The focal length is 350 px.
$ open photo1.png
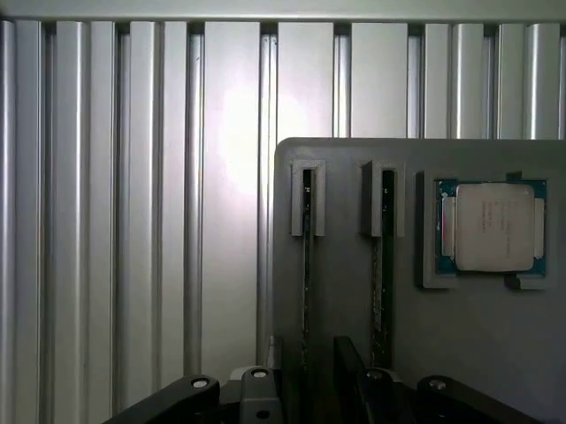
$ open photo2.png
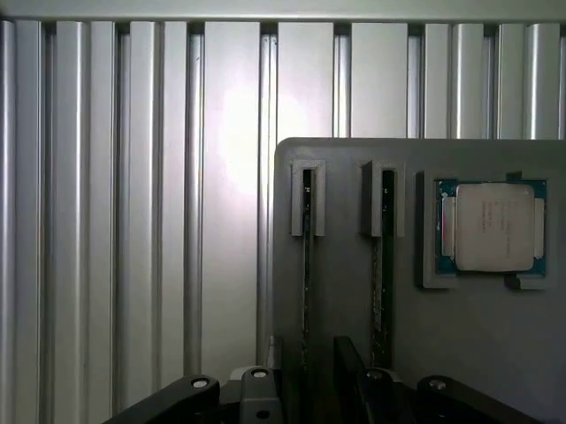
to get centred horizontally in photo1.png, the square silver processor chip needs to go left.
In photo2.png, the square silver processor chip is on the right.
